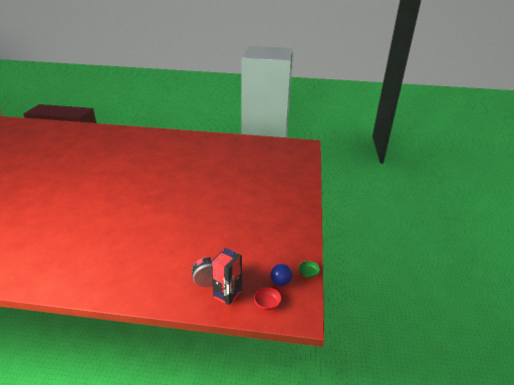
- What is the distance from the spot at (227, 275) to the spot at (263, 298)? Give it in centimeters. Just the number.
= 14
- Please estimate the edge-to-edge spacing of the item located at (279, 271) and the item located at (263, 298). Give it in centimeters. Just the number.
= 2
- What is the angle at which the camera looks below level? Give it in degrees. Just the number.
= 34
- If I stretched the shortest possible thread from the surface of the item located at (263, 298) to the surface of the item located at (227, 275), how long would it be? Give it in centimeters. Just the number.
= 4
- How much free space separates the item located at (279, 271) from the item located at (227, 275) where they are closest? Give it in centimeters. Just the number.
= 8
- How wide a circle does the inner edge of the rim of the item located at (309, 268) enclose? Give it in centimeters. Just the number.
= 6
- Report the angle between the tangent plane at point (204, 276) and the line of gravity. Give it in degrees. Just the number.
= 0
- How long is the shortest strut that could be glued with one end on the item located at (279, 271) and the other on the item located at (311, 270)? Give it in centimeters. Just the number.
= 3
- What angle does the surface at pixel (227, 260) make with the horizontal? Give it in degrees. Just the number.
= 1
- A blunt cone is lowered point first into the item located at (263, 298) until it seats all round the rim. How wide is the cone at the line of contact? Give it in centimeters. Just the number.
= 7
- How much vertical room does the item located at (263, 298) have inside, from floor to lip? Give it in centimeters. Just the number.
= 2
